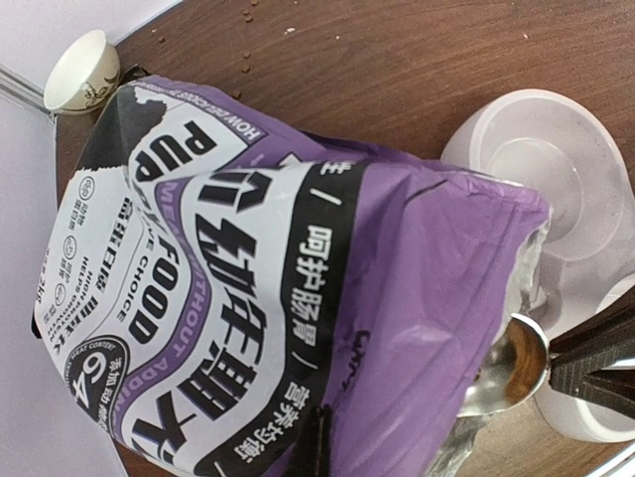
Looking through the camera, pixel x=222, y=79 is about 31.2cm away.
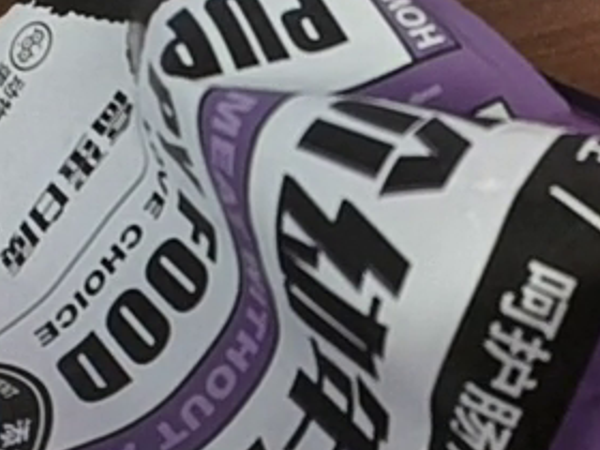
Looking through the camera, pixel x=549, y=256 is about 8.4cm away.
